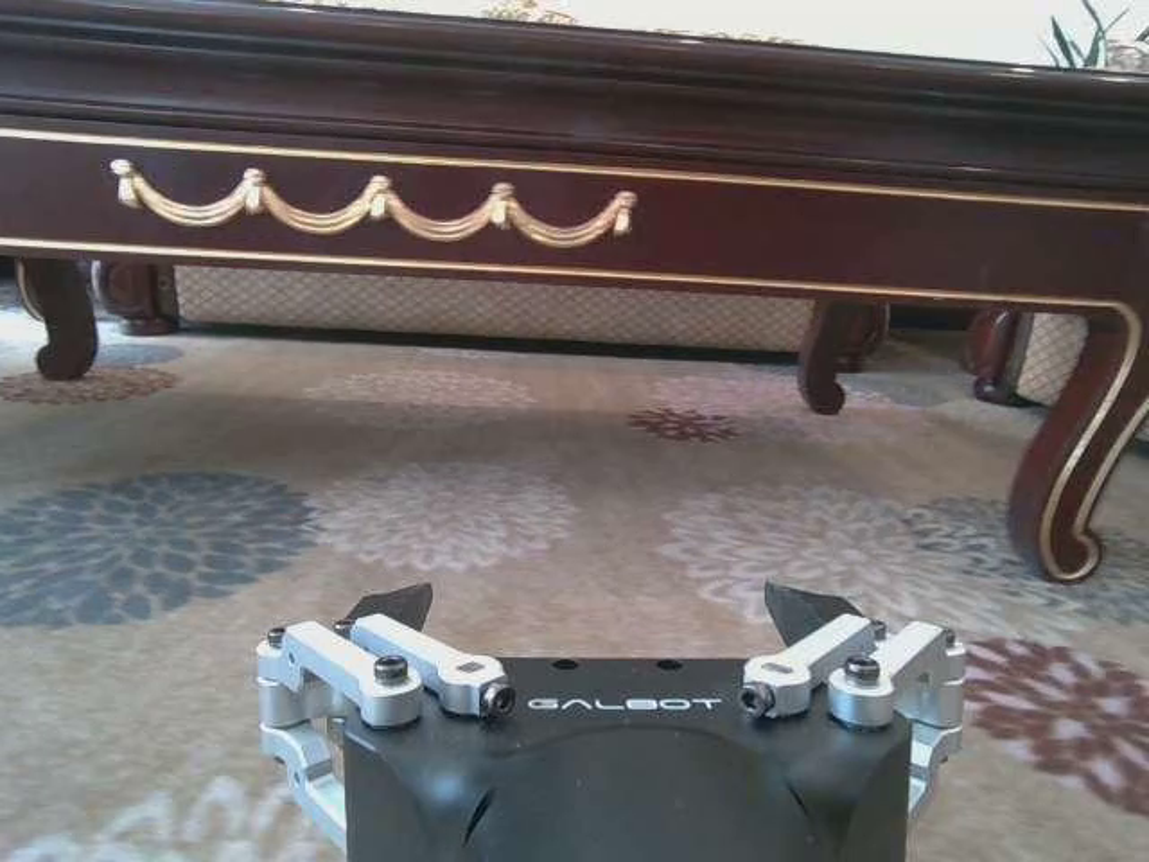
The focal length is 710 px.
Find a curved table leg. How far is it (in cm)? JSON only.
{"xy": [1099, 412], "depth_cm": 73.3}
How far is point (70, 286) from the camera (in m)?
1.309
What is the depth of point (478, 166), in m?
0.620
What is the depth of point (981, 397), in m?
1.638
